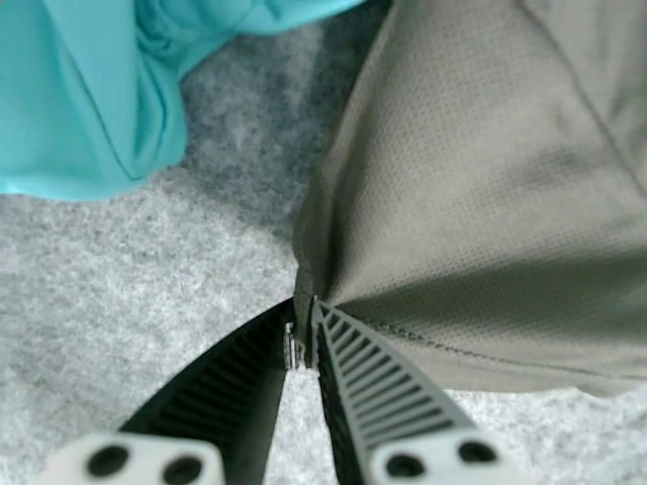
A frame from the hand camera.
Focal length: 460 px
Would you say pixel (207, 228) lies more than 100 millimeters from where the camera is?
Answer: Yes.
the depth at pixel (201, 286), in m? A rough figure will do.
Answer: 0.14 meters.
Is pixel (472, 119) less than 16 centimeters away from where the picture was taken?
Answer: Yes.
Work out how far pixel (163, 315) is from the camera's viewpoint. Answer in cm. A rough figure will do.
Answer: 15 centimeters.
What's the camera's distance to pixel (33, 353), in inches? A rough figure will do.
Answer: 6 inches.
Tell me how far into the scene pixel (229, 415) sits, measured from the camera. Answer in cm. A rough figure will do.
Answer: 9 centimeters.
